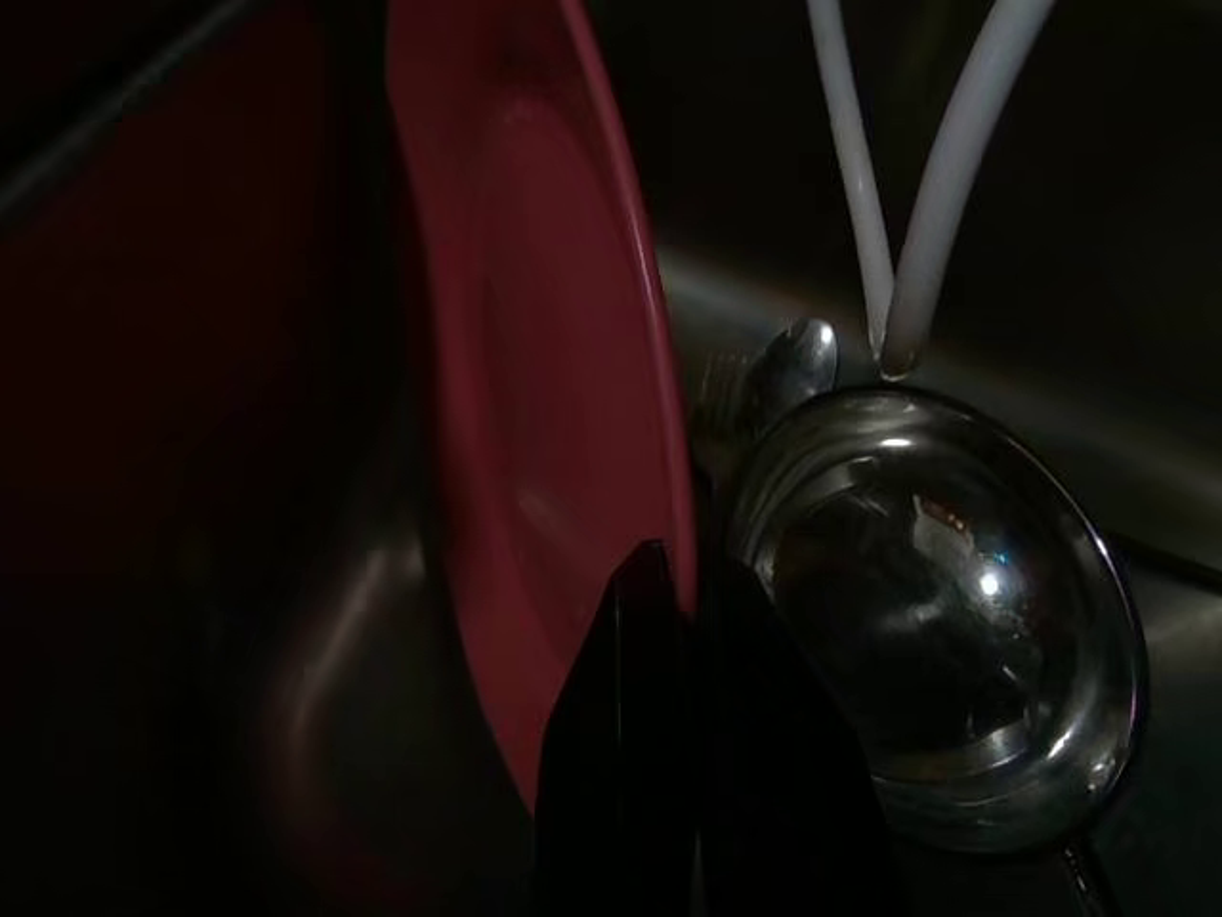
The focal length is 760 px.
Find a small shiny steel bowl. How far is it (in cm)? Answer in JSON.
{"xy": [951, 597], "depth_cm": 29.0}
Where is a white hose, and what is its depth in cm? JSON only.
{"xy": [825, 29], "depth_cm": 25.6}
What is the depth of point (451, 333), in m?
0.210
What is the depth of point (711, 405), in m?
0.356
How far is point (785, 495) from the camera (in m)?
0.285
